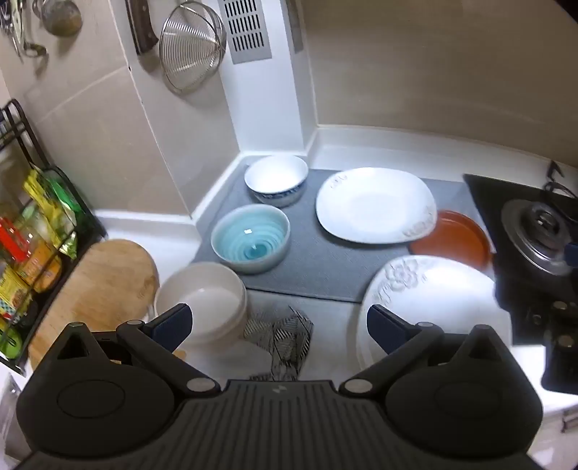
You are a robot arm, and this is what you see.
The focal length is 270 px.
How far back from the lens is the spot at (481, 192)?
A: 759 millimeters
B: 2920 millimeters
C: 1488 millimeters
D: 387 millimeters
D
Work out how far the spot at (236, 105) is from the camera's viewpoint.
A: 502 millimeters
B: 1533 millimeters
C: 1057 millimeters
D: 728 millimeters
A
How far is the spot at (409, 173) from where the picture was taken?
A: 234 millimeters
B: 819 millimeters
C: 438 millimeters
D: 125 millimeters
C
